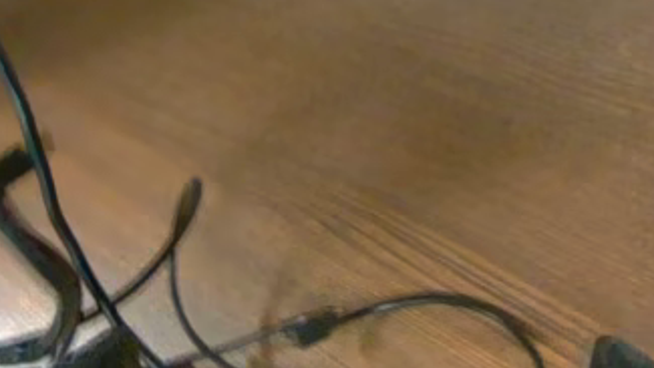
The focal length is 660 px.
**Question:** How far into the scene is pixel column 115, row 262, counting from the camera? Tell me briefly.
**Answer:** In camera coordinates, pixel column 115, row 262 has a depth of 22.2 in.

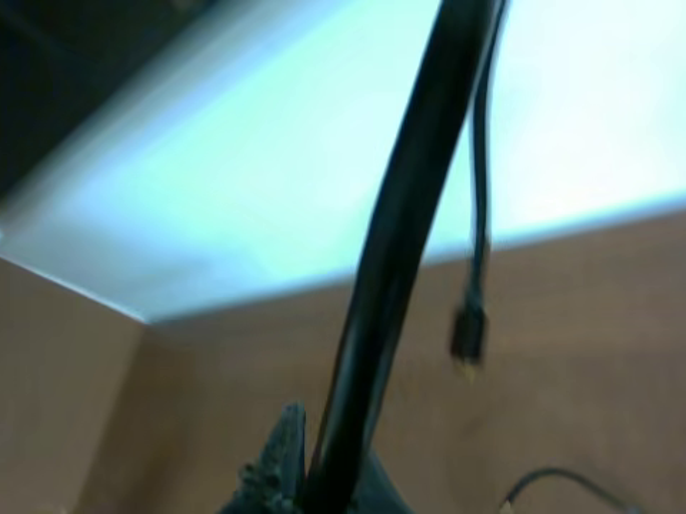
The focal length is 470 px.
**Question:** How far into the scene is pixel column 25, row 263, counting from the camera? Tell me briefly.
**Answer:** In camera coordinates, pixel column 25, row 263 has a depth of 36.4 in.

